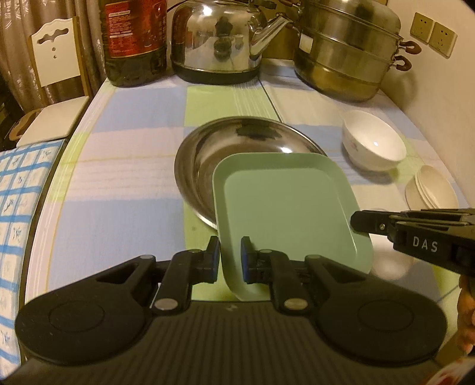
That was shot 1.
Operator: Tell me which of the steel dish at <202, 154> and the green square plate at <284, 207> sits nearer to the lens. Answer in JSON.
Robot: {"answer": "green square plate"}
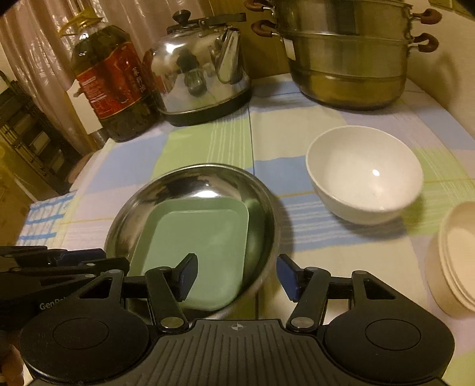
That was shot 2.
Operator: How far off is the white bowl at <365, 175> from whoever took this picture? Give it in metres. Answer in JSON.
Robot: {"answer_m": 0.226}
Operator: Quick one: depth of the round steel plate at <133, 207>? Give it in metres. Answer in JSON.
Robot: {"answer_m": 0.281}
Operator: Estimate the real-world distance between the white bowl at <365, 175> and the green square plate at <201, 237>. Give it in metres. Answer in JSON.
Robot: {"answer_m": 0.207}
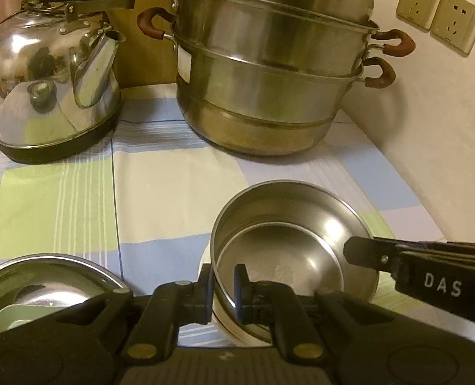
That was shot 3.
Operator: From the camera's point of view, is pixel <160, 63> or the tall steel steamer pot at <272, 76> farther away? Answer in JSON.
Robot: {"answer": "pixel <160, 63>"}
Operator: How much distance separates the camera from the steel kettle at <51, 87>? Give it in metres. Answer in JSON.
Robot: {"answer_m": 0.278}
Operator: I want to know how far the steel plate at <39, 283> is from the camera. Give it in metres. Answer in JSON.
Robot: {"answer_m": 0.209}
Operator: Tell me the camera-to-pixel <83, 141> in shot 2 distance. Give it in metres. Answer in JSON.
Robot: {"answer_m": 1.692}
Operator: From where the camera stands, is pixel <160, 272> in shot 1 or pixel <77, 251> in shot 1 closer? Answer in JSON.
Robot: {"answer": "pixel <160, 272> in shot 1"}
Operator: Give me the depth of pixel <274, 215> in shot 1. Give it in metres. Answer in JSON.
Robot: {"answer_m": 0.188}
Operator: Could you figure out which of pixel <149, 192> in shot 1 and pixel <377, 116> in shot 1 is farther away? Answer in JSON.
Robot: {"answer": "pixel <377, 116> in shot 1"}
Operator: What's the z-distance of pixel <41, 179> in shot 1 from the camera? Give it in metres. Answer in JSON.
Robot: {"answer_m": 0.584}
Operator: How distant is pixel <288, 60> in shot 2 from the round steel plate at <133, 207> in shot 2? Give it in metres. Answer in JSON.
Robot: {"answer_m": 0.394}
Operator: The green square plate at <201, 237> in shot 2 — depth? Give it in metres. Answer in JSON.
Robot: {"answer_m": 0.260}
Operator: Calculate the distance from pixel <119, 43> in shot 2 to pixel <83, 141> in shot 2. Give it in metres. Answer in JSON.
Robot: {"answer_m": 1.836}
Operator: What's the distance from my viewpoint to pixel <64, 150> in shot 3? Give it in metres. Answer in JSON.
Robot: {"answer_m": 0.334}
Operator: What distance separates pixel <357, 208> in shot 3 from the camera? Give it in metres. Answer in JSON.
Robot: {"answer_m": 0.377}
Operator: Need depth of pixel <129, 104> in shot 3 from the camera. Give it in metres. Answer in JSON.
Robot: {"answer_m": 0.454}
